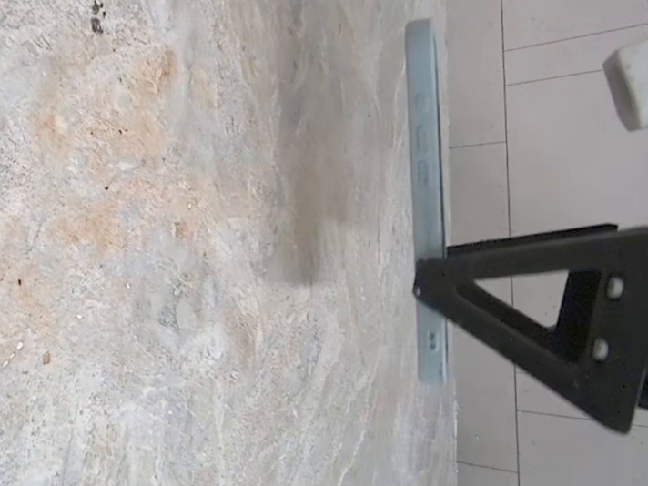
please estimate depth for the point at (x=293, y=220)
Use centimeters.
About 35.8 centimeters.
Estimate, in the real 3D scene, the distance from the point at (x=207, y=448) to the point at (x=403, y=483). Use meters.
About 0.320 meters.
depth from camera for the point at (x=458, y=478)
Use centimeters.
About 80.3 centimeters.
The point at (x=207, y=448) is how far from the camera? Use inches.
About 10.4 inches.
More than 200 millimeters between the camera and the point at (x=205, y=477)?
Yes.
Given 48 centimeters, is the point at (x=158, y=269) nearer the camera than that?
Yes.
